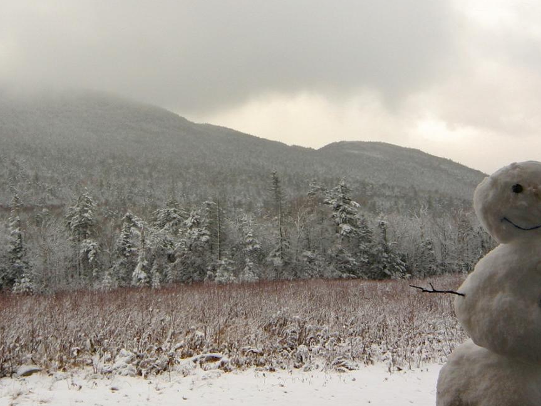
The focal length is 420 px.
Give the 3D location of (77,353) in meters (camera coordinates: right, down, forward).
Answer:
(-3.04, 2.37, 6.78)

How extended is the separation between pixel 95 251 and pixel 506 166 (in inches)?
1509

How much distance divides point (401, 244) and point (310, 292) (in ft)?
82.3

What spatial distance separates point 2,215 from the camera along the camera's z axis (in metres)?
55.3

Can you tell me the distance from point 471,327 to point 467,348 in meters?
0.30

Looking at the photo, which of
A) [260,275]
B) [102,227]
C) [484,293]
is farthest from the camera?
[102,227]

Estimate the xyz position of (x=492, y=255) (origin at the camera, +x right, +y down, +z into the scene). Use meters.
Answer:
(1.12, 0.27, 2.12)

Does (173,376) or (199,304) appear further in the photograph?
(199,304)

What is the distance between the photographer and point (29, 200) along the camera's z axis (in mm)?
63922

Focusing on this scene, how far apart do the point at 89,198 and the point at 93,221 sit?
210 centimetres

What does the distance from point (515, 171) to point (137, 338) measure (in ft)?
21.3

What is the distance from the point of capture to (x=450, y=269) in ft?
125

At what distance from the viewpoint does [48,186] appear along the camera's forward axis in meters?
70.4

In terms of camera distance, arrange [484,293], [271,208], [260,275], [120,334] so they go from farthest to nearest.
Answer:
1. [271,208]
2. [260,275]
3. [120,334]
4. [484,293]

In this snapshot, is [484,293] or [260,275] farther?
[260,275]

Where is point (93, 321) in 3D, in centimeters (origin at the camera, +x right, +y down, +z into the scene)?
(-345, 232, 838)

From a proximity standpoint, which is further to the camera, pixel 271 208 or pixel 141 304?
pixel 271 208

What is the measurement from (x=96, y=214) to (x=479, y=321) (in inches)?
2050

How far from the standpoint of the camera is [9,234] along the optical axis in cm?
3752

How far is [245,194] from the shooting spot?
75.6 metres

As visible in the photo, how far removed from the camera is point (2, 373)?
5865 mm

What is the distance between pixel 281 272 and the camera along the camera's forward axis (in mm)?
33531

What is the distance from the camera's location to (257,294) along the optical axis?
14.3 m
